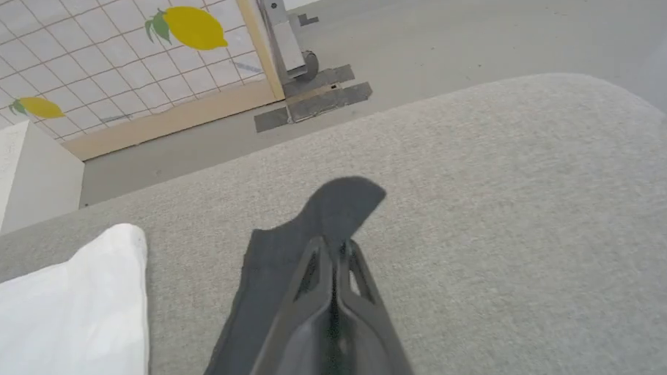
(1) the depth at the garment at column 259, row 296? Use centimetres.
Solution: I'd say 16.9 centimetres.
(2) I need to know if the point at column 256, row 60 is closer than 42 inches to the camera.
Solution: yep
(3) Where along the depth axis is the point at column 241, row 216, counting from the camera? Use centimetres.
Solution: 22.2 centimetres, roughly.
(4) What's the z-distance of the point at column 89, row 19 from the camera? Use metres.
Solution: Its depth is about 0.567 metres.
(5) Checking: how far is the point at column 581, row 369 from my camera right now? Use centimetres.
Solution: 14.5 centimetres or so.
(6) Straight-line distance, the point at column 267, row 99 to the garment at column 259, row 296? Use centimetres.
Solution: They're about 66.4 centimetres apart.
